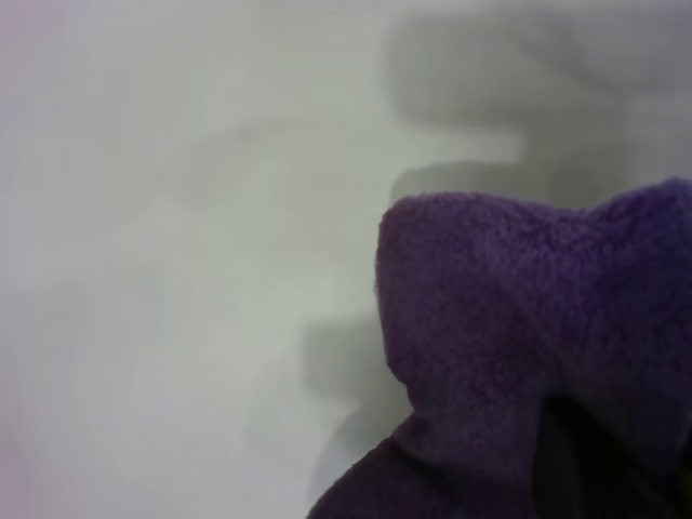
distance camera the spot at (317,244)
roughly 19.5 cm
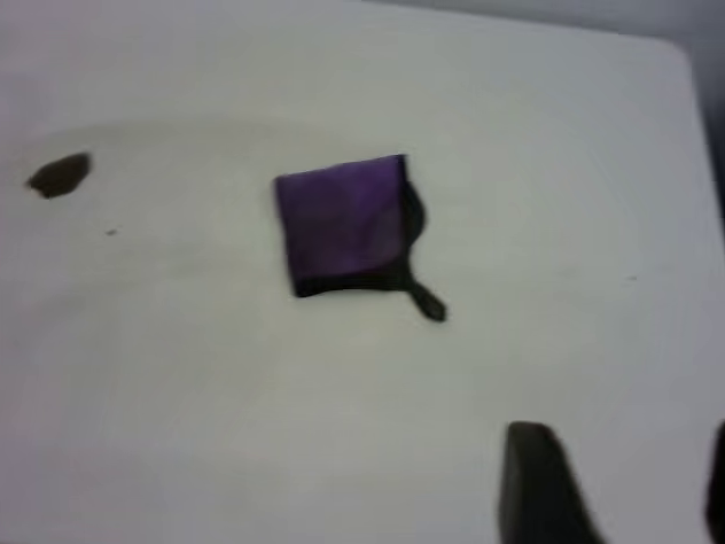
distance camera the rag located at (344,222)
roughly 57.5 cm
